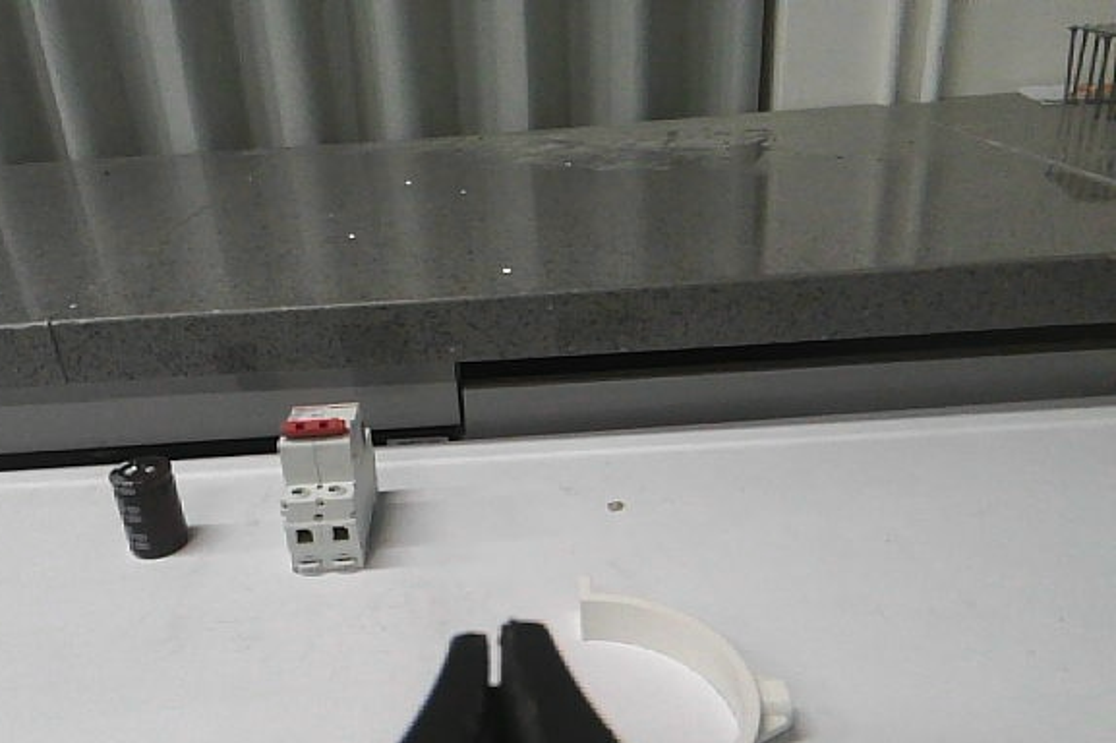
Report the depth value at the black cylinder at x=146, y=494.
Options: 13cm | 25cm | 48cm | 7cm
48cm
From the image, estimate how long the black cylinder at x=146, y=494 really is.
Options: 5cm | 2cm | 1cm | 3cm
5cm
